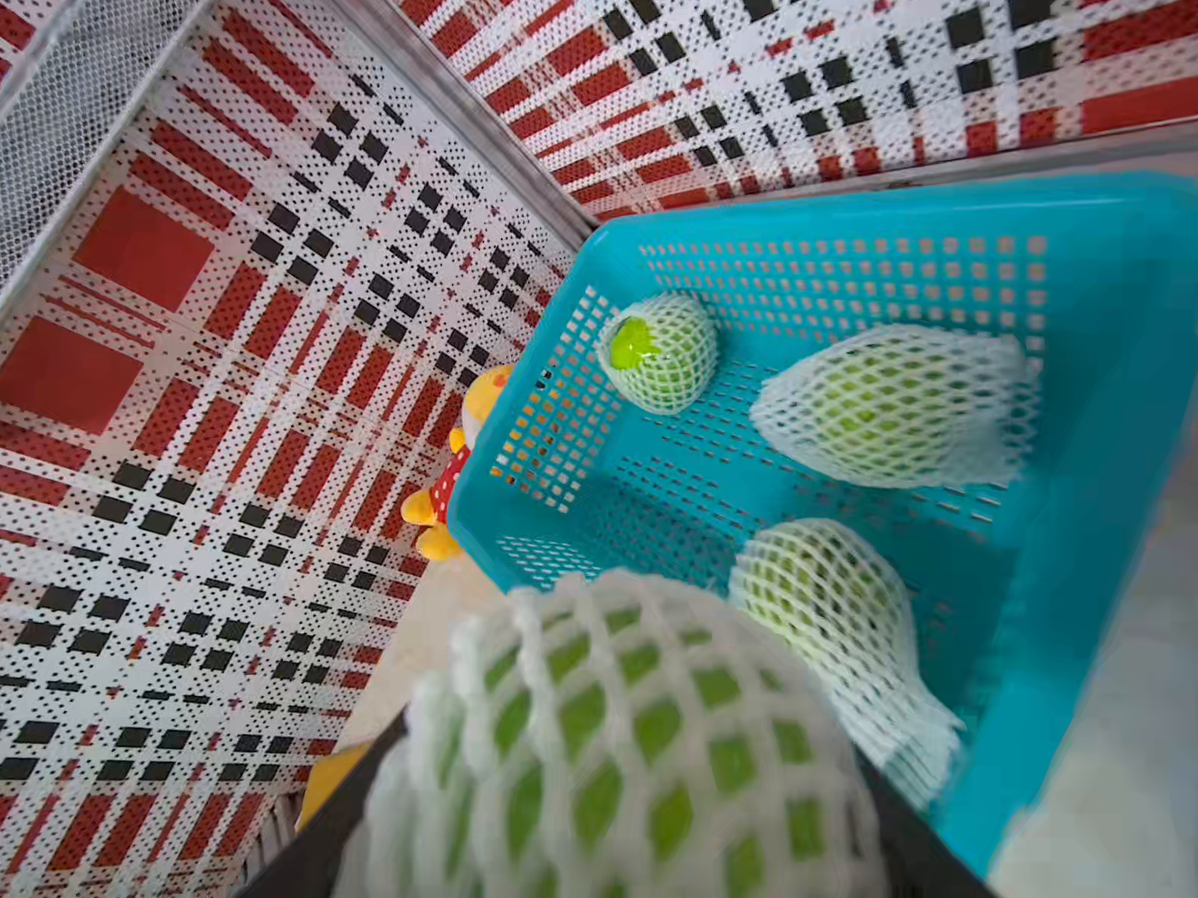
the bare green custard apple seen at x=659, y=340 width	81 mm.
